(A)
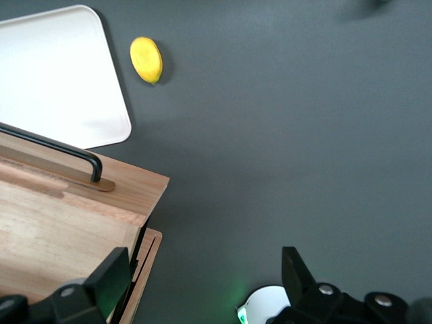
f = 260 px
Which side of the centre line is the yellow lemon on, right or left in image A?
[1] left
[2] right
[1] left
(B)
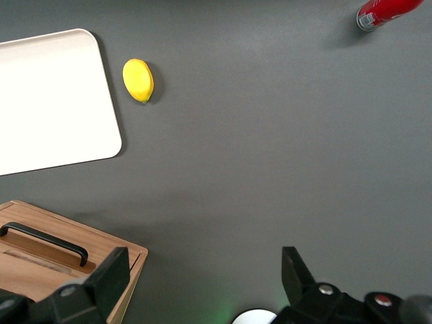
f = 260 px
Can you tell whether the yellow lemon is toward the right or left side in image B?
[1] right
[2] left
[2] left
